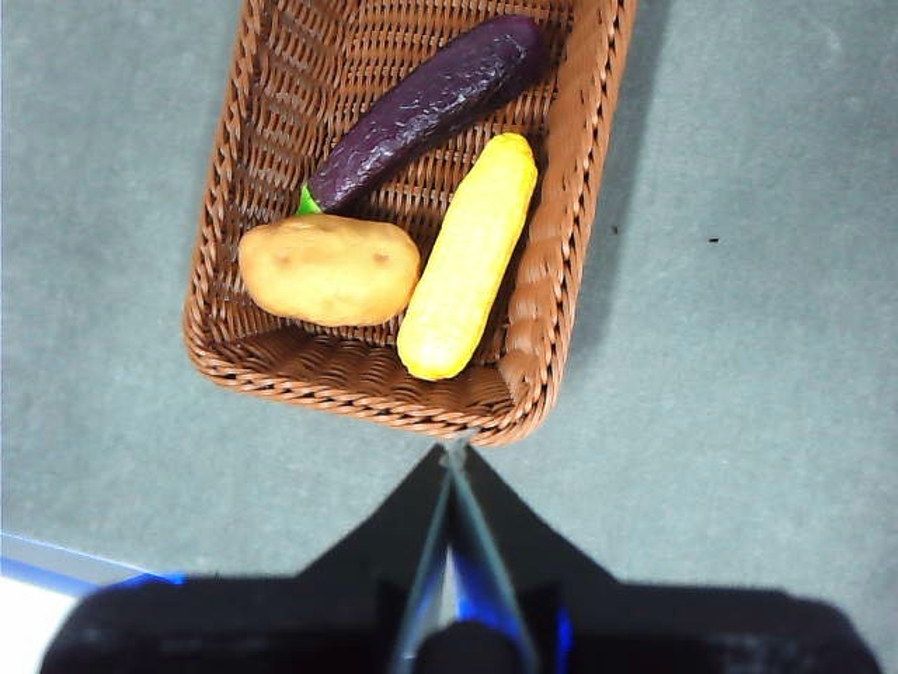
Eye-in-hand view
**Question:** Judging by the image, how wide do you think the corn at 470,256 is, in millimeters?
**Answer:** 38 mm

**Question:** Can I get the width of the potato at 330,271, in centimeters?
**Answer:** 5.5 cm

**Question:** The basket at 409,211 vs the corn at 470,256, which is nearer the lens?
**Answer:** The corn

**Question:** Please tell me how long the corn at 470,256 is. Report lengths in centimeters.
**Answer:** 13.5 cm

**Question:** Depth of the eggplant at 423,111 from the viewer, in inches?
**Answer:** 12.9 in

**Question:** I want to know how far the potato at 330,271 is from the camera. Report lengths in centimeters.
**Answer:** 30.6 cm

